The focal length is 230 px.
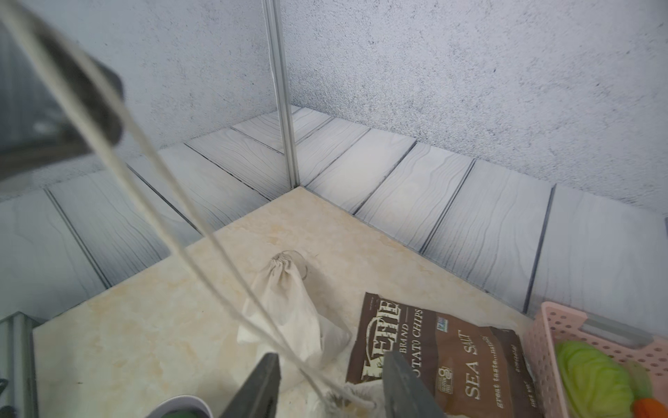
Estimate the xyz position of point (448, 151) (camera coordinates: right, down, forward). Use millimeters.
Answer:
(339, -190, 670)

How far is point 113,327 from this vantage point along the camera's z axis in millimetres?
462

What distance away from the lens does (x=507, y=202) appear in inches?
21.45

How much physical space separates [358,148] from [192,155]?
483 mm

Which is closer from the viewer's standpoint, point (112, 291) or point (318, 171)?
point (112, 291)

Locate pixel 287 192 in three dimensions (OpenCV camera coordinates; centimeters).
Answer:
(-15.1, -9.7, 80.8)

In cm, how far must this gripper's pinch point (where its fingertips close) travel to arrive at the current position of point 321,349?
27.7

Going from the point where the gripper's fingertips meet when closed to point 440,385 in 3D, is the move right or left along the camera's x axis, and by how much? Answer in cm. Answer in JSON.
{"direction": "right", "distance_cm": 16.3}

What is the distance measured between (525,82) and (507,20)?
0.377ft

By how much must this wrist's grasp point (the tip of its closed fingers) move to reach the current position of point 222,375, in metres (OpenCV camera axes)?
(-0.186, 0.191, 0.303)

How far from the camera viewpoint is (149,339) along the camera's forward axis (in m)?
0.44

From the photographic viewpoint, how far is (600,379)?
0.30 m

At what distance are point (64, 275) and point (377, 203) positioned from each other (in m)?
0.78

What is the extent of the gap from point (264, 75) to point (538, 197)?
802 millimetres

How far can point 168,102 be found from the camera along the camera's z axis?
58.9 cm

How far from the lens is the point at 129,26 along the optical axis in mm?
487

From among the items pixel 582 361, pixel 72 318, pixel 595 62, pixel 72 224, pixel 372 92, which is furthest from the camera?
pixel 372 92

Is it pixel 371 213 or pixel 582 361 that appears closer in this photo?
pixel 582 361

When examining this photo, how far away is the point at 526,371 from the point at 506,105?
0.50 metres

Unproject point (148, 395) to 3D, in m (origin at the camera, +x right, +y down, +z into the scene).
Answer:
(-0.298, 0.262, 0.381)

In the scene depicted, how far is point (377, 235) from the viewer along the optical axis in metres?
0.62

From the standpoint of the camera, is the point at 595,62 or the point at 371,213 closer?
the point at 595,62

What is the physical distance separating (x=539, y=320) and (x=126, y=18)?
0.94 meters

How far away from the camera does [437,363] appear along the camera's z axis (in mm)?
364

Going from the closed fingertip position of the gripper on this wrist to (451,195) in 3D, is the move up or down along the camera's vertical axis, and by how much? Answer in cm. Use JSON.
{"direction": "up", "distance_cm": 11.6}

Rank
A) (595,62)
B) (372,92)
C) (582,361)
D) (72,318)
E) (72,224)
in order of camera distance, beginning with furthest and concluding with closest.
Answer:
(372,92) → (72,224) → (72,318) → (595,62) → (582,361)

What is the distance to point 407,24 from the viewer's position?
1.887 feet
